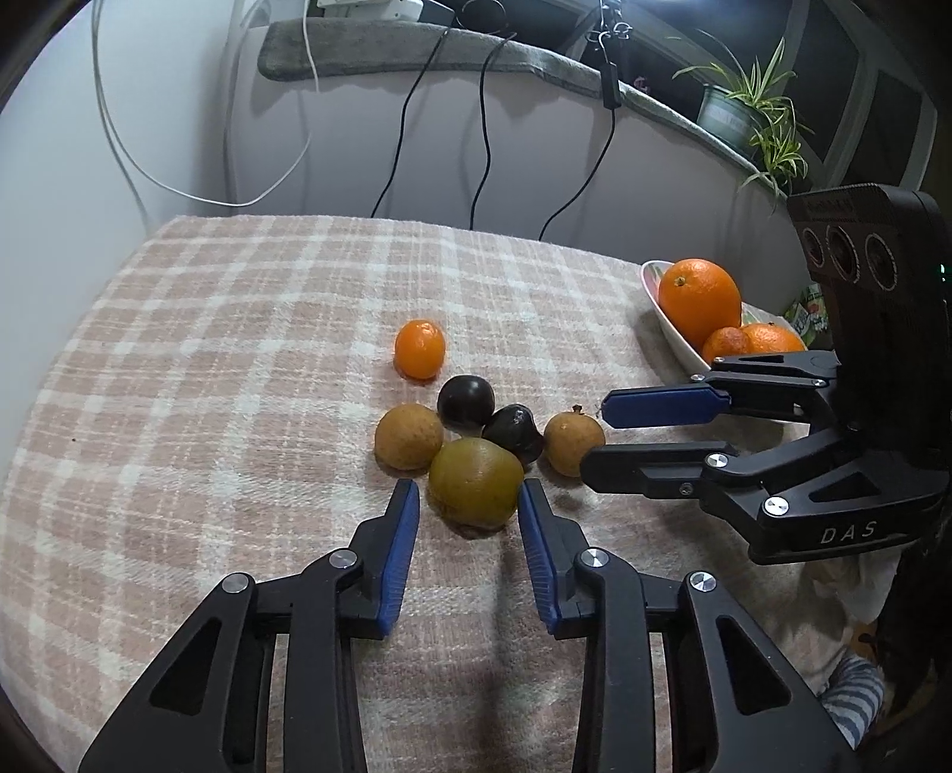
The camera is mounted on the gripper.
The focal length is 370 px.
**Question:** Is it wrong to say that the small orange fruit near (421,345) sits right of the brown fruit near (573,433) from the camera's point of view?
**Answer:** yes

**Question:** If the image were rotated 180 degrees, which side of the brown fruit near (573,433) would the small orange fruit near (421,345) be on, left or right?
**Answer:** right

